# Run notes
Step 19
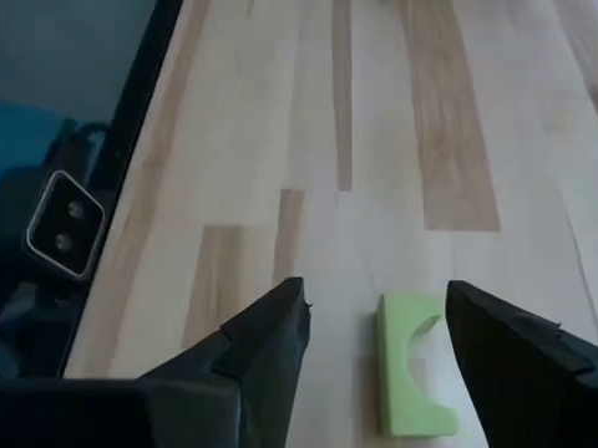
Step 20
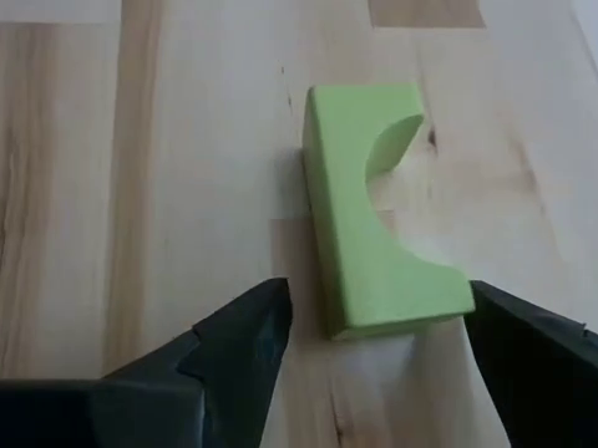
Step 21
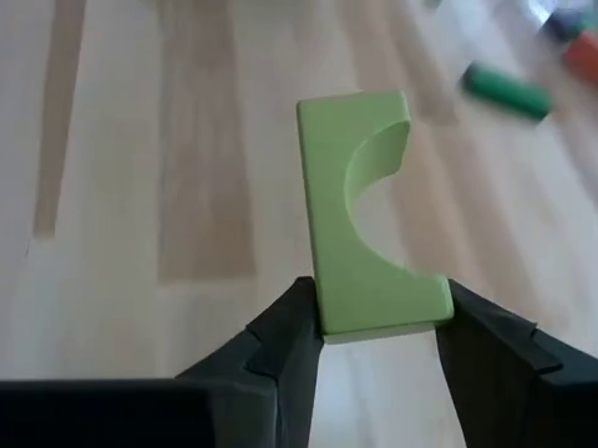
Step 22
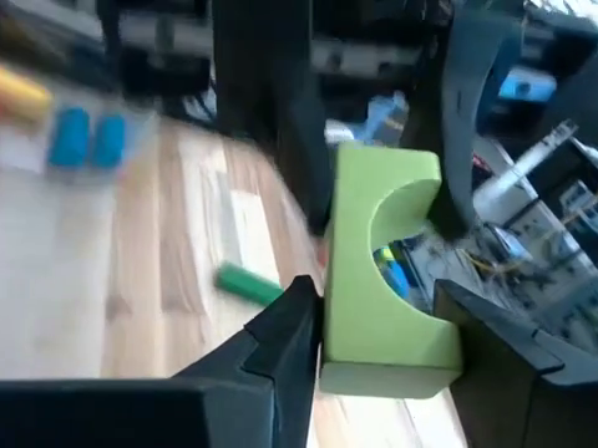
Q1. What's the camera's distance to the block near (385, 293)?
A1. ~3.5 in

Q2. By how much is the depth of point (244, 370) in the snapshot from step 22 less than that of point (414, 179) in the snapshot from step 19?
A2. 7.4 in

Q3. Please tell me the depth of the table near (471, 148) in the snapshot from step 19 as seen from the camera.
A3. ~10.2 in

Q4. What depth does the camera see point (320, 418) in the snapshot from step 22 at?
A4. ~14.8 in

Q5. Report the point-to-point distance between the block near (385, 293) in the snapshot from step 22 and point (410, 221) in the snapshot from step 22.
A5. ~1.6 in

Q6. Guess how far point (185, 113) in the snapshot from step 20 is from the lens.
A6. ~5.0 in

